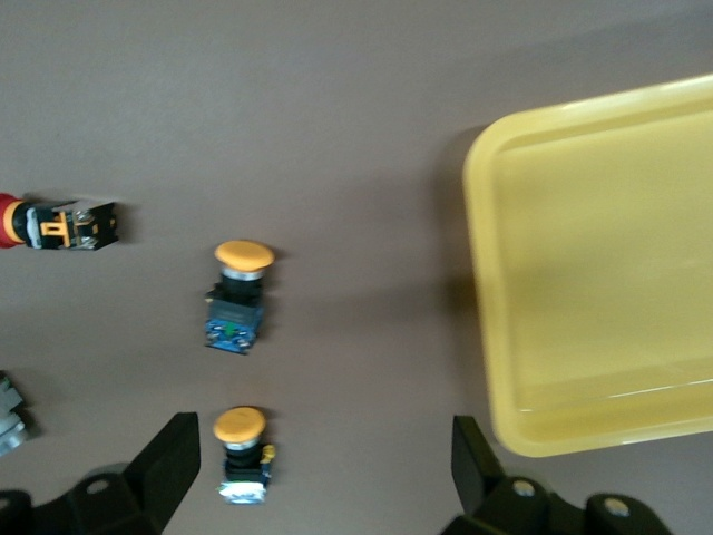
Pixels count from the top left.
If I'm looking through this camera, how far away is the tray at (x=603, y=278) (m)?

About 0.329 metres

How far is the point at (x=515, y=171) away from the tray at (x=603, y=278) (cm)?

About 11.1 centimetres

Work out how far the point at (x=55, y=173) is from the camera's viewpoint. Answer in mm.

About 310 millimetres

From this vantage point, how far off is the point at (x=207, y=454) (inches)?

About 14.9 inches

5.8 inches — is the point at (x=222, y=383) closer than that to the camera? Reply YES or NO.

NO

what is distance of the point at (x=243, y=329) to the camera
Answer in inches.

About 12.3 inches

